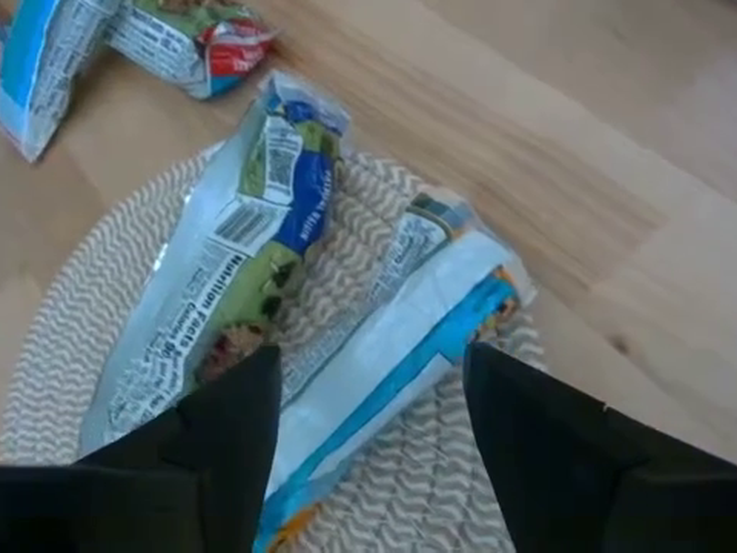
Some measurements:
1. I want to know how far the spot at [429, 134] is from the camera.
Approx. 16.1 centimeters
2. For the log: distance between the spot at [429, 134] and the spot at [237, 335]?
Approx. 8.7 centimeters
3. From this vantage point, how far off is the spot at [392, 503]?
Approx. 13.3 centimeters
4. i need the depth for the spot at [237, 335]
Approx. 13.8 centimeters
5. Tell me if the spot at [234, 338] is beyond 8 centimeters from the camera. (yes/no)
Yes
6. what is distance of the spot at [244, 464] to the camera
Approx. 6.2 centimeters
